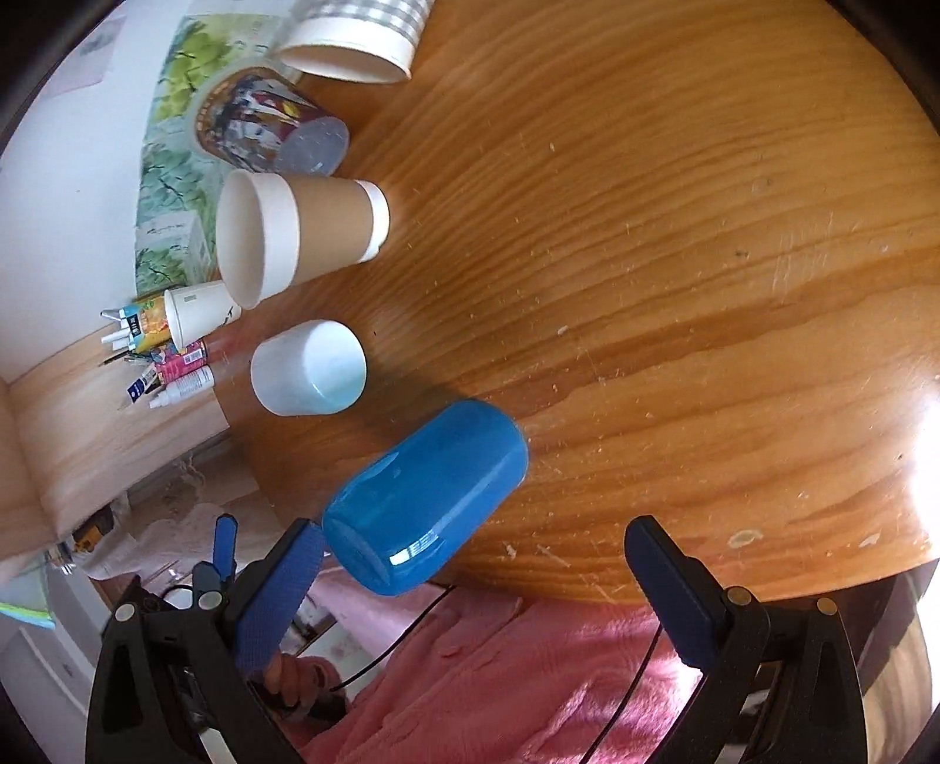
Would you say the blue cup seen at (412,508) is wider than 90 mm? Yes or no?

No

Work out how far the blue cup seen at (412,508) is from the camera's viewpoint.

149 mm

